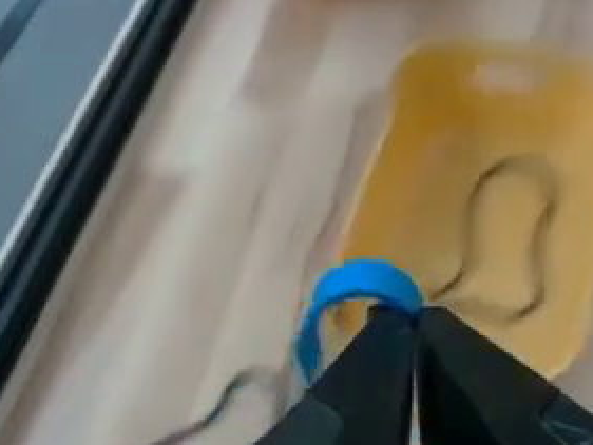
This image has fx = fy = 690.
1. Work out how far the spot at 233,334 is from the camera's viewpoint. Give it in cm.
32.7 cm or so.
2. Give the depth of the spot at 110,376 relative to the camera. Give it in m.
The depth is 0.330 m.
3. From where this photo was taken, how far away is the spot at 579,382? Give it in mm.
281 mm.
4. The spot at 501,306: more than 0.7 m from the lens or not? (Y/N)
N
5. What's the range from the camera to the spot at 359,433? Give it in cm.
It's about 6.6 cm away.
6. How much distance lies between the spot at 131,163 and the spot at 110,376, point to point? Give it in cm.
Estimated: 12.2 cm.
